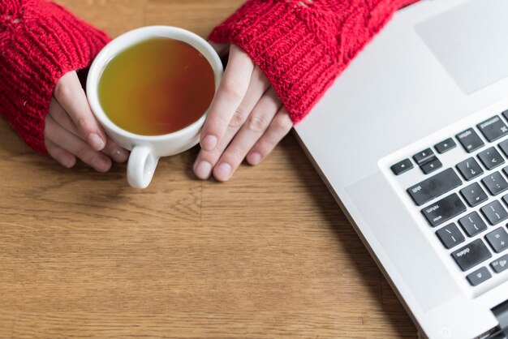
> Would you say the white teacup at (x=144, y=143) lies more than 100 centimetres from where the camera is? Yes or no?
no
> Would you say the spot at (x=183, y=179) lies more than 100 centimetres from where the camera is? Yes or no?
no
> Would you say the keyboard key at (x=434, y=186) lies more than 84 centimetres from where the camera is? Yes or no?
no
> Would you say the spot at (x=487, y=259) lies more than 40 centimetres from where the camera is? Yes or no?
yes
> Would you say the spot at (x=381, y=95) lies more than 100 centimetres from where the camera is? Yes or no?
no
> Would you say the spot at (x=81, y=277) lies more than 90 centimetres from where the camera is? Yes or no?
no
